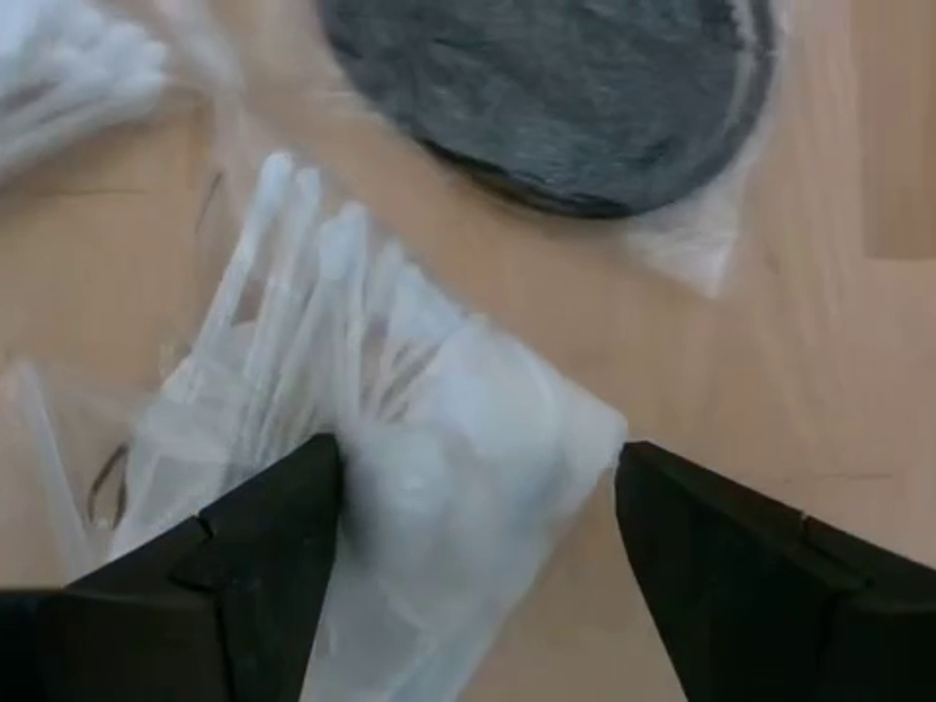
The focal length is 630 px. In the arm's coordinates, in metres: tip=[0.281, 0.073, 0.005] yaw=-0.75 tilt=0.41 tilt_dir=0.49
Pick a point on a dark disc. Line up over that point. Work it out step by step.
Dark disc: pixel (568, 78)
Where the gripper would land: (473, 459)
Error right in the picture ≈ 0.020 m
Error up in the picture ≈ 0.072 m
Picture right, in the arm's axes = (cos(yaw), sin(yaw)) = (cos(-0.75), sin(-0.75)) = (0.732, -0.682)
Picture up, in the arm's axes = (-sin(yaw), cos(yaw)) = (0.682, 0.732)
Move = error right × picture right + error up × picture up = 0.020 × (0.732, -0.682) + 0.072 × (0.682, 0.732) = (0.064, 0.039) m
Goal = tip + move = (0.281, 0.073) + (0.064, 0.039) = (0.345, 0.112) m
Distance to move = √(0.064² + 0.039²) = 0.075 m
Lined up already (within 0.02 m)? 0.075 ≥ 0.02, so no
